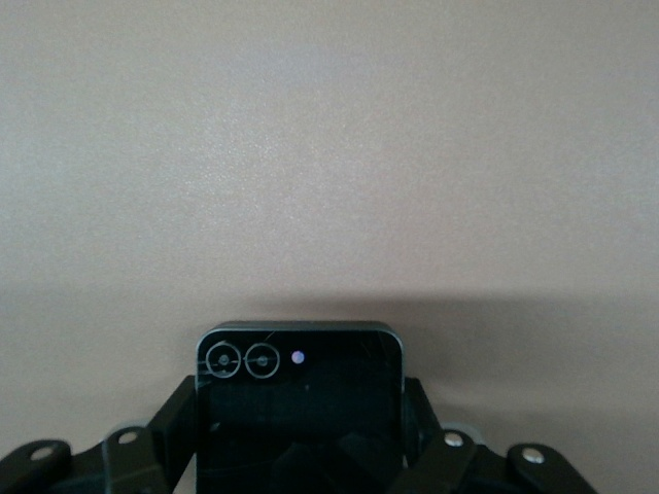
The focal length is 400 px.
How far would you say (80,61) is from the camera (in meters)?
0.16

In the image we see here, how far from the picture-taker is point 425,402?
13.1cm

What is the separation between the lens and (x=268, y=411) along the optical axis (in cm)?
13.3

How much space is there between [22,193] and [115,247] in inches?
1.77

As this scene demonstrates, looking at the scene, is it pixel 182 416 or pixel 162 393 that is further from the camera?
pixel 162 393

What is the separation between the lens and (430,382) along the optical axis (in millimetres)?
149

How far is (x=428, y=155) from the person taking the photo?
5.87 inches

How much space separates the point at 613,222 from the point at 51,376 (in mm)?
224

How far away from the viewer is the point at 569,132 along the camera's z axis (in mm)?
146

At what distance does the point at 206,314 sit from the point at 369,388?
0.223 ft

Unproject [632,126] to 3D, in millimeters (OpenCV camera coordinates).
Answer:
(110, -45, 145)

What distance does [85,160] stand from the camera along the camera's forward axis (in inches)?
6.19

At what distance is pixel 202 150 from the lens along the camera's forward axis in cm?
15.4

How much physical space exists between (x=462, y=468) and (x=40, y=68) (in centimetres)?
20.5

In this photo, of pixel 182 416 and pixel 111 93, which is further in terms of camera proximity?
pixel 111 93

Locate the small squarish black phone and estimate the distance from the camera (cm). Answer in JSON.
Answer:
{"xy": [299, 386], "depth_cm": 13.3}

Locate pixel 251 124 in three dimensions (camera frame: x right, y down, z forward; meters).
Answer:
(-0.031, -0.048, 0.153)
